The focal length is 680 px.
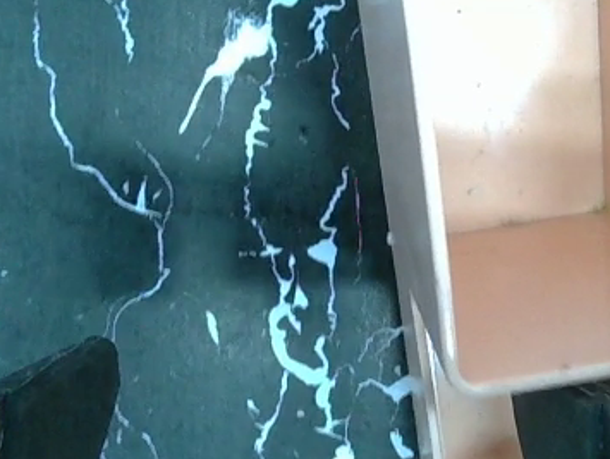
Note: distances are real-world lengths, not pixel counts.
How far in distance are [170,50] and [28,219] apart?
60 millimetres

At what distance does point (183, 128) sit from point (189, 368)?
2.75 inches

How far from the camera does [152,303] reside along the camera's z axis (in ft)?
0.640

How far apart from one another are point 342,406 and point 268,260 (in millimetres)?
51

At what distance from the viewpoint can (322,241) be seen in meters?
0.191

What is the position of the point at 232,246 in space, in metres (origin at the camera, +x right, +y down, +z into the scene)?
(-0.020, 0.005, 0.191)

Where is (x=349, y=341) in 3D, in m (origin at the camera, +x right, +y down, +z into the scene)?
(0.013, 0.033, 0.198)

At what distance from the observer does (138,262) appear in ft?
0.631

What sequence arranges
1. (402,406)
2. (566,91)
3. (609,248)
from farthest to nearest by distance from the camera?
(402,406) > (566,91) > (609,248)

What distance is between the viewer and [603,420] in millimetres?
93

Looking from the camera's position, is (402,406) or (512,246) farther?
(402,406)

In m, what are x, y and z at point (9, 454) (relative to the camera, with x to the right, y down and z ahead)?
(-0.044, 0.033, 0.101)

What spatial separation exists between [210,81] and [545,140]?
9.0 cm

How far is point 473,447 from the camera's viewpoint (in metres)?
0.202

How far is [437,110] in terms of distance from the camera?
0.588 ft

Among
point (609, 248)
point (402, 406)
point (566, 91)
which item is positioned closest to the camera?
point (609, 248)

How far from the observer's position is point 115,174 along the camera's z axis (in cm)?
18.6

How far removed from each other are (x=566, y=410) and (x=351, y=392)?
10.0cm

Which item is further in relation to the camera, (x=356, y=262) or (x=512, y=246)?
(x=356, y=262)

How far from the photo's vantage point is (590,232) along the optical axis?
0.168 metres

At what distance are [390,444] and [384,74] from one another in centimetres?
12.0

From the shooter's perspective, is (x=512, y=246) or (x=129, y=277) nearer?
(x=512, y=246)

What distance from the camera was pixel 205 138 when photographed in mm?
184
